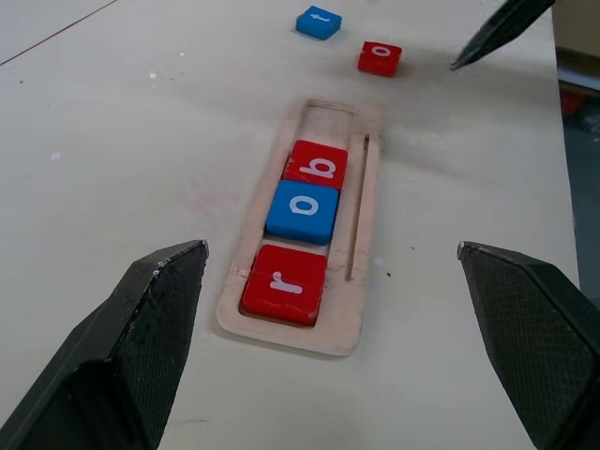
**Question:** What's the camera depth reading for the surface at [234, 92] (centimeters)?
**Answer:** 24.5cm

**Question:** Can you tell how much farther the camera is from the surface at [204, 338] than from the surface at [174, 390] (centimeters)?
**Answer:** 6.5cm

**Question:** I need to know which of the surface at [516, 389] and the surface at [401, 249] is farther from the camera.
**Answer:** the surface at [401, 249]

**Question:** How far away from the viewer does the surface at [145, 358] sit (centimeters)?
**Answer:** 6.5cm

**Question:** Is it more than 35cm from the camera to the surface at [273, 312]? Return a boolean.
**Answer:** false

